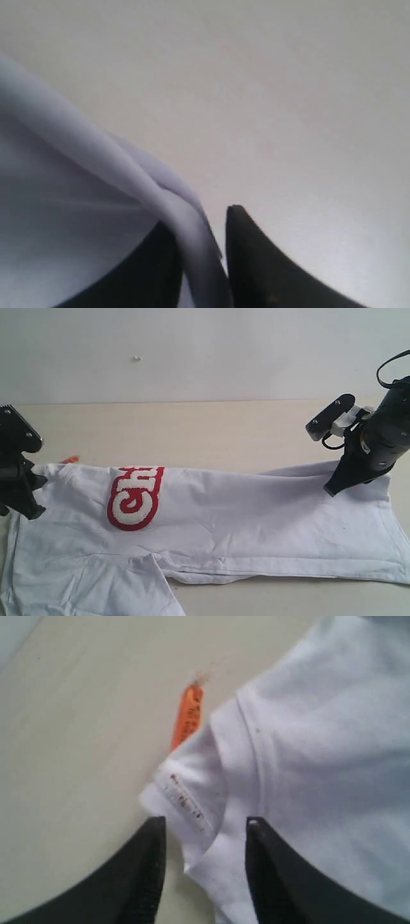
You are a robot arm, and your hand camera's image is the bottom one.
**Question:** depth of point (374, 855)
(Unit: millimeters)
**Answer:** Somewhere near 153 mm.

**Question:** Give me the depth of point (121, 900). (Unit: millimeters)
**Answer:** Looks like 66 mm.

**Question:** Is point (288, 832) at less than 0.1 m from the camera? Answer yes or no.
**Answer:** no

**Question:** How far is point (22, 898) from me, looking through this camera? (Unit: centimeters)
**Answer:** Maybe 25.1 cm.

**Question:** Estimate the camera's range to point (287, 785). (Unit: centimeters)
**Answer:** Point (287, 785) sits about 17.8 cm away.

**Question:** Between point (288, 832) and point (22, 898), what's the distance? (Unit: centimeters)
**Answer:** ~21.7 cm

